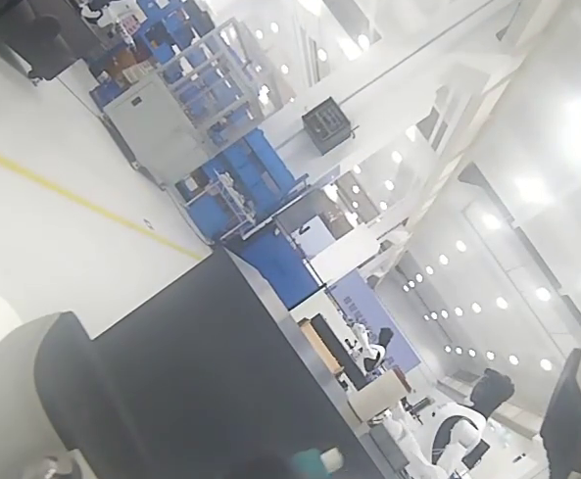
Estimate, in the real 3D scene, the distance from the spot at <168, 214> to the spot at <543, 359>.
Roughly 5.50 m
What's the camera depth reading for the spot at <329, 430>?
Roughly 0.82 m
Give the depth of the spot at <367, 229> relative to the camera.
Roughly 6.87 m
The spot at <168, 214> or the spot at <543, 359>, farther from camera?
The spot at <543, 359>
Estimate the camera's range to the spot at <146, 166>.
Roughly 5.60 m
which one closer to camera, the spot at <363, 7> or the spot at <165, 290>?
The spot at <165, 290>
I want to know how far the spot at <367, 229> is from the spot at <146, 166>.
Roughly 3.06 m
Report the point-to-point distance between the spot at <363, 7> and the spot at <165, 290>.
Roughly 6.39 m
